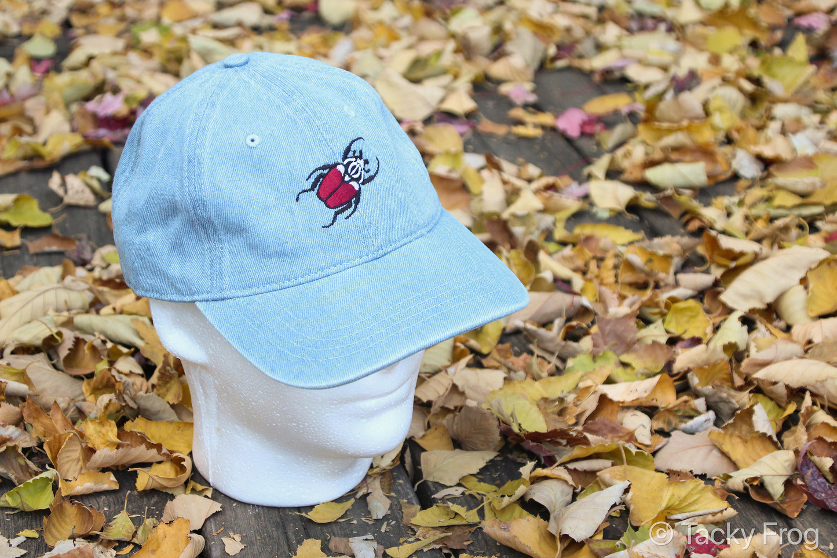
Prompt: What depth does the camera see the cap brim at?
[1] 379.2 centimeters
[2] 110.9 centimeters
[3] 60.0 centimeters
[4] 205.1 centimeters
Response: [3]

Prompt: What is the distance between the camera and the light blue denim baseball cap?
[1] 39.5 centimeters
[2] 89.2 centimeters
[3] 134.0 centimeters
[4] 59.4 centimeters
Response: [4]

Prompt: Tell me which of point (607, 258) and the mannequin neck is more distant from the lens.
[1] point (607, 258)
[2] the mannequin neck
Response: [1]

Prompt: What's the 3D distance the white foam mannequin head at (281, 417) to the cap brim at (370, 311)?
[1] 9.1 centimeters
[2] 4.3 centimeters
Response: [1]

